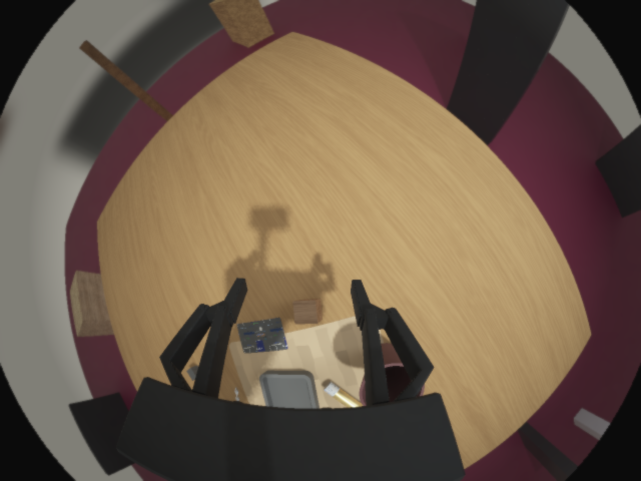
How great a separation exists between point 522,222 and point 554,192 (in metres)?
1.243

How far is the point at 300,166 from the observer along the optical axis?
36.1 cm

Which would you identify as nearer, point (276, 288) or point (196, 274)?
point (276, 288)

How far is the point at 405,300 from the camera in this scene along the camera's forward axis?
0.929 feet

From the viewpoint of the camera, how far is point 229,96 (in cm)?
46.3

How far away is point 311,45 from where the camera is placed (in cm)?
44.9

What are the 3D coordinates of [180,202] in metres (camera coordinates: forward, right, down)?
(0.416, -0.323, -0.087)

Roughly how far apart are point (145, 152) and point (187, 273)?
523 millimetres

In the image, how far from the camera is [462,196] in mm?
291

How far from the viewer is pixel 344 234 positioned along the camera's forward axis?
321 mm

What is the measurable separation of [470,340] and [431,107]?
0.429 meters

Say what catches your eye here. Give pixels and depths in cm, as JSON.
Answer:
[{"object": "tray", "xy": [289, 389], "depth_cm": 28.6}, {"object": "card", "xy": [262, 336], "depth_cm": 31.5}, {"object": "block", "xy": [307, 311], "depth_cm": 27.8}, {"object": "battery", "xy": [341, 395], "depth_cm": 25.7}]

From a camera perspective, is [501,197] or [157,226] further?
[157,226]

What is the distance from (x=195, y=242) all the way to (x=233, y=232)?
9.9 cm

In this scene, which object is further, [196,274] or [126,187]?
[126,187]

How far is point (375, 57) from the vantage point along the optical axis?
3.882ft

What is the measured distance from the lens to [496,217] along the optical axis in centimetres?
27.0

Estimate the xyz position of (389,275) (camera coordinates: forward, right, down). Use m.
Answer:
(0.296, 0.099, 0.050)
